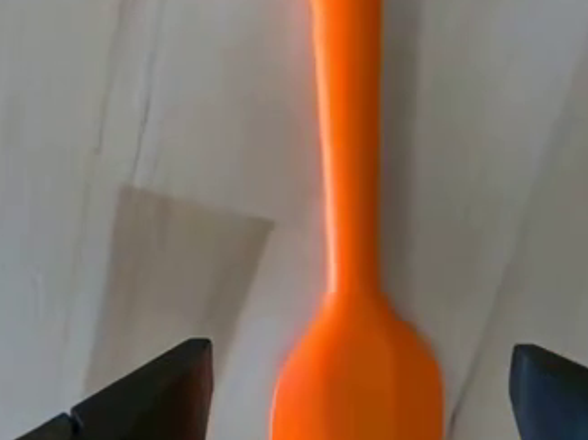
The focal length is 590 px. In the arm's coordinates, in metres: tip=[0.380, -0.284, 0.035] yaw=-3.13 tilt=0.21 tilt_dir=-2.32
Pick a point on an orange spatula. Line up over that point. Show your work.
Orange spatula: at (352, 419)
Where the gripper would land: (344, 353)
Offset right in the image: about 0.002 m
Offset up in the image: about -0.015 m
Image right, in the arm's axes = (cos(yaw), sin(yaw)) = (cos(-3.13), sin(-3.13)) = (-1.000, -0.012)
Image up, in the arm's axes = (-sin(yaw), cos(yaw)) = (0.012, -1.000)
Move = offset right * image right + offset up * image up = 0.002 * (-1.000, -0.012) + (-0.015) * (0.012, -1.000) = (-0.002, 0.015) m
New position = tip + move = (0.380, -0.284) + (-0.002, 0.015) = (0.378, -0.269) m
Distance to move = sqrt((-0.002)^2 + 0.015^2) = 0.015 m
Lined up before moving (within 0.02 m)? 0.015 < 0.02, so yes
